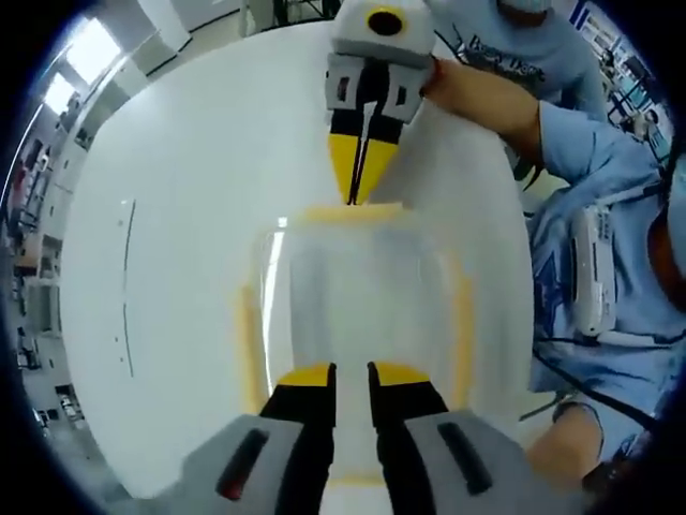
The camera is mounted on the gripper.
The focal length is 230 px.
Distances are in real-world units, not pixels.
pixel (235, 249) ↔ pixel (184, 256) distance = 7.8cm.
lens-to-pixel (513, 309) distance = 19.7cm.
pixel (527, 311) depth = 19.6cm.
lens-to-pixel (184, 256) distance = 22.2cm.
pixel (235, 249) distance from viewpoint = 22.0cm.
depth reading for pixel (358, 449) = 17.8cm.
pixel (446, 227) camera range = 21.5cm.
depth to pixel (341, 437) = 18.2cm.
